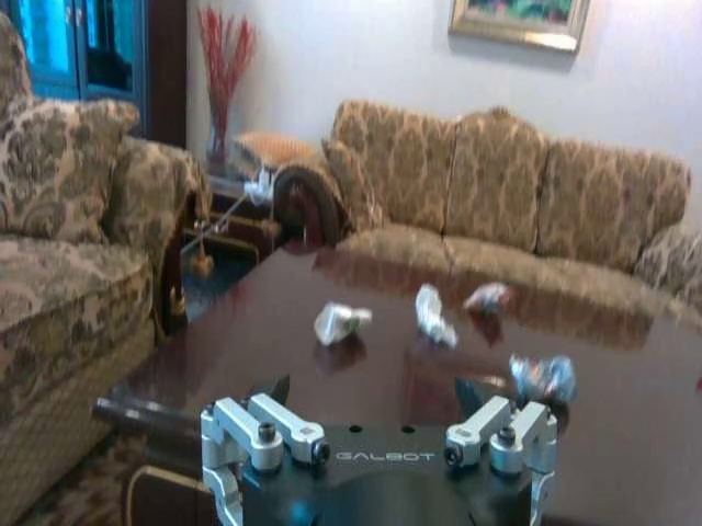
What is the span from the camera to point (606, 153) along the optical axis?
6.417 feet

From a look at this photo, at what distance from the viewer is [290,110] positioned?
2.451 m

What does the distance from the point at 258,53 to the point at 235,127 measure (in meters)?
0.415

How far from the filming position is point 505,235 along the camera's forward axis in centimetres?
201.8

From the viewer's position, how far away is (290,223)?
1.673m

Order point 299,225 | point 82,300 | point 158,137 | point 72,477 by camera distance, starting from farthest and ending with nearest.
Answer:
point 158,137
point 299,225
point 72,477
point 82,300

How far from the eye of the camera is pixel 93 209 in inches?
41.27

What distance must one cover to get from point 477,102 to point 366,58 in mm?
746

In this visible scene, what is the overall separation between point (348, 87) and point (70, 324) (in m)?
1.950

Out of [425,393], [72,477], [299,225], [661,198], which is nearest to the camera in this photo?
[425,393]

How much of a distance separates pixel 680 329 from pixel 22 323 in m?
1.615

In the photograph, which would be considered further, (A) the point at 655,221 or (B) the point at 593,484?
(A) the point at 655,221

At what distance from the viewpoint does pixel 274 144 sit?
2052 millimetres

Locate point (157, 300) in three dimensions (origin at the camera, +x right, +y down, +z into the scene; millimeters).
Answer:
(-658, 86, 1166)

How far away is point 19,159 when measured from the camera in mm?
1032

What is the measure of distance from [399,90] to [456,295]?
1656mm

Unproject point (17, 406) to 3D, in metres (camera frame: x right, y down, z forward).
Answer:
(-0.697, 0.216, 0.722)

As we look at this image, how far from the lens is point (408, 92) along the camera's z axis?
7.599 feet

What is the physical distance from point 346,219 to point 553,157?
124.7cm

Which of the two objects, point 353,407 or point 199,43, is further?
point 199,43

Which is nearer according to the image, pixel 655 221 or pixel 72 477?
pixel 72 477

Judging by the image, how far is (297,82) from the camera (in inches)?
95.07

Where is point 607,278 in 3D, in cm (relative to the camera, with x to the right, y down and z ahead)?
(122.0, 4.8, 172.1)
